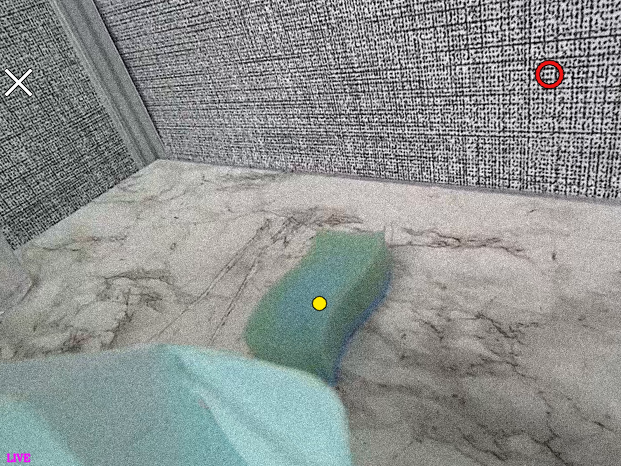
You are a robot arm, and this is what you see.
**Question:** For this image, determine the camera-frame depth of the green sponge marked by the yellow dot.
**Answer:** 0.281 m.

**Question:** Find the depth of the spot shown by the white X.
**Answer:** 0.651 m.

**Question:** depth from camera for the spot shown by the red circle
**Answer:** 0.342 m.

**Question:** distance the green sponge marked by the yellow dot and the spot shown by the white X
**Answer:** 0.584 m.

